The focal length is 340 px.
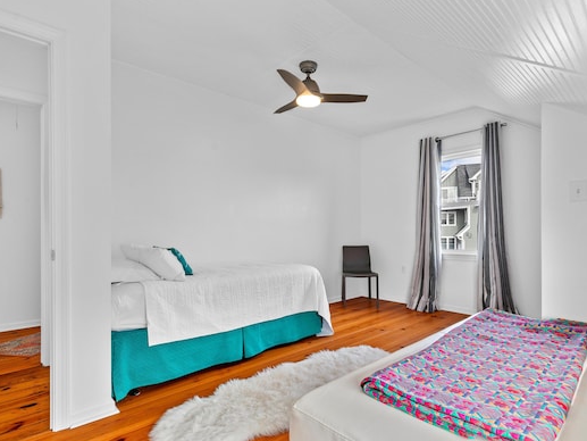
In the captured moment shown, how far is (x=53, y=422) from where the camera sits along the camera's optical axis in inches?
73.5

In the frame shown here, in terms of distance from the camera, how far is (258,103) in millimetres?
4332

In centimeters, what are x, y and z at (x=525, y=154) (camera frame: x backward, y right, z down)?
(-393, 269, -77)

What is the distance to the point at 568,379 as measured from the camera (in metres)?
1.24

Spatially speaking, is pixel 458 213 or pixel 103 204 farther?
pixel 458 213

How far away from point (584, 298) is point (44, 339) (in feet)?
13.6

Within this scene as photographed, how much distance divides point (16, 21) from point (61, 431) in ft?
7.10

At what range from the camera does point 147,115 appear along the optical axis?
137 inches

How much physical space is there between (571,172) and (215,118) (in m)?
3.41

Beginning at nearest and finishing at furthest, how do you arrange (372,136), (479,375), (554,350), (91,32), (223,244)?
(479,375), (554,350), (91,32), (223,244), (372,136)

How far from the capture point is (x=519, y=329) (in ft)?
6.24

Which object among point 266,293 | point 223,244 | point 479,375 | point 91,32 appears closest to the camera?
point 479,375

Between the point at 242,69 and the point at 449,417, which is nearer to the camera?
the point at 449,417

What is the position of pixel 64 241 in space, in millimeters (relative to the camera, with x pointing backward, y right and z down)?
(-1925, -1268, 118)

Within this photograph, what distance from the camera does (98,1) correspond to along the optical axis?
2073mm

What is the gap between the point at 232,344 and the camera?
9.25 ft

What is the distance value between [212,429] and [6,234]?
137 inches

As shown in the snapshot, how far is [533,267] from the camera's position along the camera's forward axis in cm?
384

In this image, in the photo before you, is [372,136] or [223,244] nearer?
[223,244]

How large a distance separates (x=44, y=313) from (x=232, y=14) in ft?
9.02

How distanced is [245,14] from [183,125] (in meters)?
1.54

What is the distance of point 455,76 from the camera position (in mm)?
2829

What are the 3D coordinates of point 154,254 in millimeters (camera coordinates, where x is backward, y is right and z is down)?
(-2675, -1071, 261)
